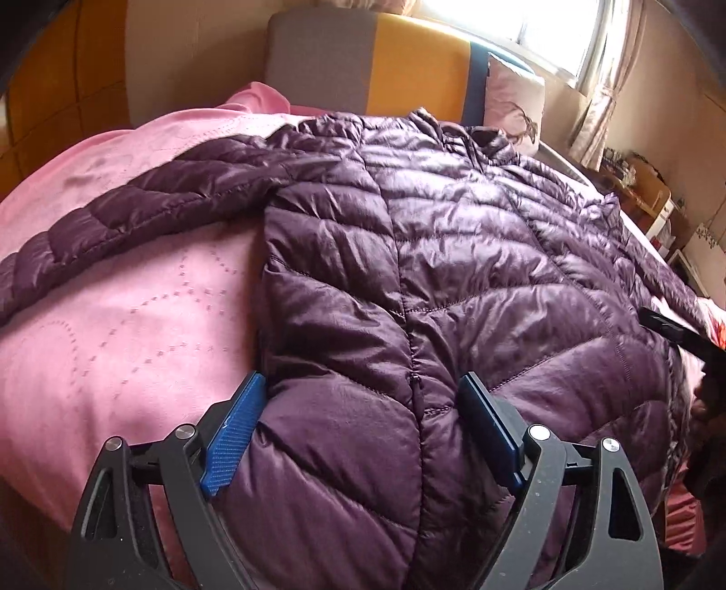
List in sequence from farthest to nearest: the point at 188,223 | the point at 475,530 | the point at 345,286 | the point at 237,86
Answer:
the point at 237,86
the point at 188,223
the point at 345,286
the point at 475,530

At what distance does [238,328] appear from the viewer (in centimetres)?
14.2

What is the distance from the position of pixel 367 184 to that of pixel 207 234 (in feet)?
0.417

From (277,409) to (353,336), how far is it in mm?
45

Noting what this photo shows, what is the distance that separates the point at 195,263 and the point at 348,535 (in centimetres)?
17.9

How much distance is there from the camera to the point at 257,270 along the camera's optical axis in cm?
17.0

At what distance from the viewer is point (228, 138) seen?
24.5 cm

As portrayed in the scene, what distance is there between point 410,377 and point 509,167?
0.349m

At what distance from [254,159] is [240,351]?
0.158 meters

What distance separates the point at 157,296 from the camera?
14.2 centimetres

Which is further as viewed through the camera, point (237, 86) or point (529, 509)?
point (237, 86)

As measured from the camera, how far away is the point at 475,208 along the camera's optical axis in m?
0.207

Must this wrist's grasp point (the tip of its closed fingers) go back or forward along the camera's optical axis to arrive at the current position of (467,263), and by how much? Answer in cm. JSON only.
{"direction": "forward", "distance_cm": 2.9}

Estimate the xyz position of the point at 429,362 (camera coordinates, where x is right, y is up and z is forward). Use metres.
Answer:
(0.029, -0.026, 0.119)

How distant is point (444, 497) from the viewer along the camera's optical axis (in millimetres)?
84

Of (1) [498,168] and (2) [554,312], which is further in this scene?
(1) [498,168]

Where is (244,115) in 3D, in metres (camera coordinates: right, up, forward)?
(-0.217, 0.341, 0.394)

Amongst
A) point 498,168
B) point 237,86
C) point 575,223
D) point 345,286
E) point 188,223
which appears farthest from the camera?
point 237,86

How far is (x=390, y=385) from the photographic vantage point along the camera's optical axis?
0.359 feet

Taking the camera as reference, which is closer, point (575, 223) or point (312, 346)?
point (312, 346)

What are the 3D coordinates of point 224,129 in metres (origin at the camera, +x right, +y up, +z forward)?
(-0.214, 0.265, 0.330)

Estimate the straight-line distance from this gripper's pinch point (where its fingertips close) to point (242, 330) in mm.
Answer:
69

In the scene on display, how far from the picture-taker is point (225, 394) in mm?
117

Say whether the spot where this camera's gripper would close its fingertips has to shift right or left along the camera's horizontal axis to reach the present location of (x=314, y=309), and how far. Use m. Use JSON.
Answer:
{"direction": "left", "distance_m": 0.023}

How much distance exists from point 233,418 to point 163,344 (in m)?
0.079

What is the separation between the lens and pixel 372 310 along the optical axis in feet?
0.436

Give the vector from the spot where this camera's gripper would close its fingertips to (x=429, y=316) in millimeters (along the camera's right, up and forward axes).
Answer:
(32, 28, 5)
